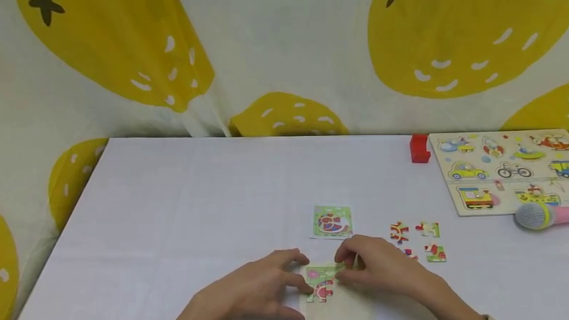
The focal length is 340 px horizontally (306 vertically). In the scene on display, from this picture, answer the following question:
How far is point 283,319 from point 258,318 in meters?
0.038

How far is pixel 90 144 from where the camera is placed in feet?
2.403

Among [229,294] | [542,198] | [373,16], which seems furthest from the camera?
[542,198]

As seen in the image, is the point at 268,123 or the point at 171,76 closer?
the point at 171,76

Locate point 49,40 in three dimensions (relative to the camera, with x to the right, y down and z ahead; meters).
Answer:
(-0.388, -0.218, 0.604)

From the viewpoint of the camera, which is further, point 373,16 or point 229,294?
point 373,16

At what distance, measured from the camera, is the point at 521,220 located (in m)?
0.534

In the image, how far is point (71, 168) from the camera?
2.248 ft

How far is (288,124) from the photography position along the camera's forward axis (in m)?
0.750

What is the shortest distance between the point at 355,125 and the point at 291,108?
0.144m

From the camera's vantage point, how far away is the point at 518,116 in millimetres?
677

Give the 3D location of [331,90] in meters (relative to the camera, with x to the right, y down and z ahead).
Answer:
(0.091, -0.145, 0.646)

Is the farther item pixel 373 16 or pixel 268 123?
pixel 268 123

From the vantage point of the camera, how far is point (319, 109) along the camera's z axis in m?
0.695

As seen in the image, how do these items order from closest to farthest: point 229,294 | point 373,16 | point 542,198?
point 229,294
point 373,16
point 542,198

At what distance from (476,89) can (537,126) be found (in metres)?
0.198

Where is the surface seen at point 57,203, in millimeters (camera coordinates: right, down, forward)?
(-414, 90, 641)

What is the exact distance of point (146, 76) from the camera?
641 millimetres

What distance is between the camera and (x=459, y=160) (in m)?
0.651

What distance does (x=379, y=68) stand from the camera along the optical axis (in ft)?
1.947

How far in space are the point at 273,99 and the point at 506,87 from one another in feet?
1.460

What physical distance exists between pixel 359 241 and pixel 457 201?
24.0cm

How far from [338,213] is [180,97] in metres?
0.395
